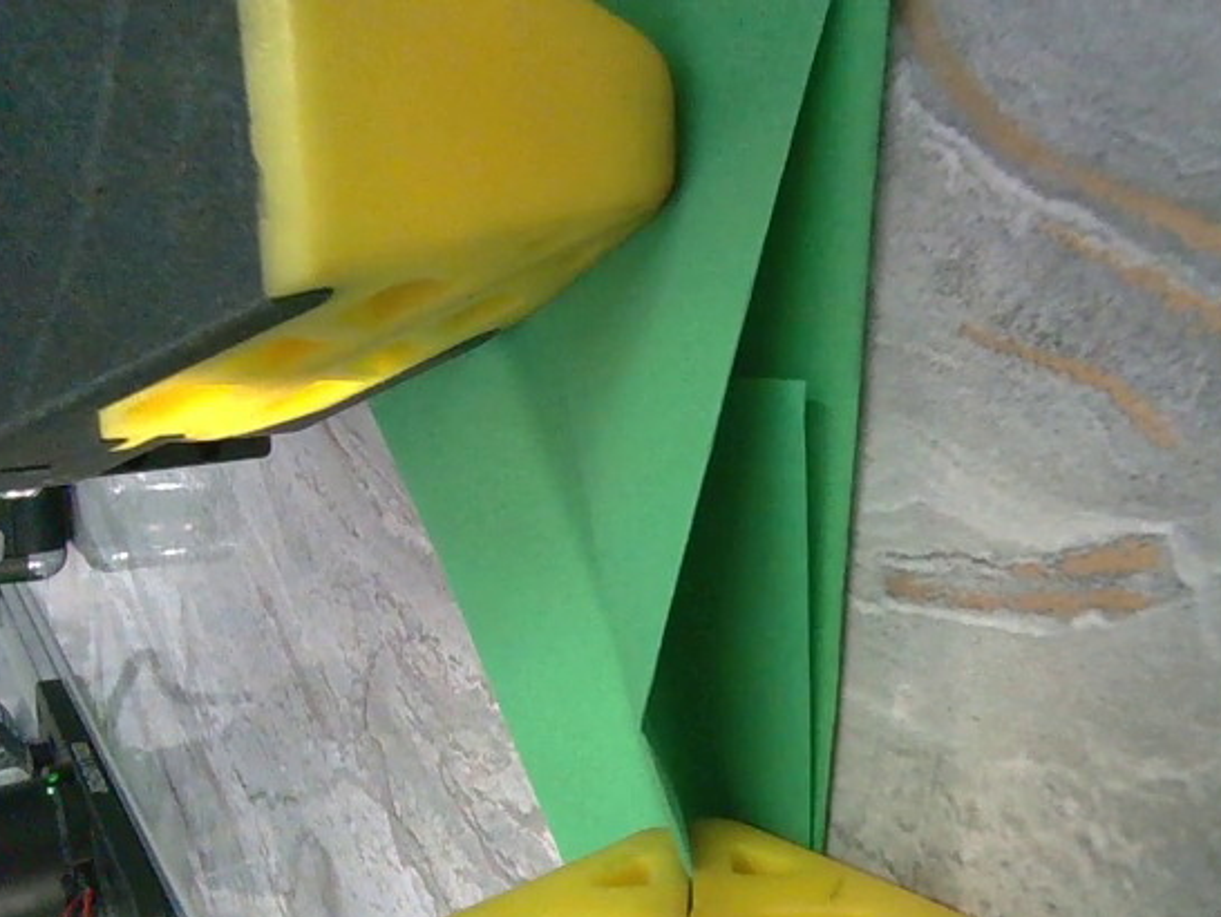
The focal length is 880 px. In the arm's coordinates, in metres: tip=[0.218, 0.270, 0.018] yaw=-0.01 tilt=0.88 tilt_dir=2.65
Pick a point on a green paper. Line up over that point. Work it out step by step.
Green paper: at (725, 336)
Going straight down, the gripper lands at: (725, 854)
Offset right in the image ≈ 0.007 m
Offset up in the image ≈ 0.055 m
Image right, in the arm's axes = (cos(yaw), sin(yaw)) = (cos(-0.01), sin(-0.01)) = (1.000, -0.010)
Image up, in the arm's axes = (-sin(yaw), cos(yaw)) = (0.010, 1.000)
Move = offset right × image right + offset up × image up = 0.007 × (1.000, -0.010) + 0.055 × (0.010, 1.000) = (0.008, 0.055) m
New position = tip + move = (0.218, 0.270) + (0.008, 0.055) = (0.226, 0.325) m
Length of the move = √(0.008² + 0.055²) = 0.056 m
Lined up before the move (within 0.02 m)? 0.056 ≥ 0.02, so no
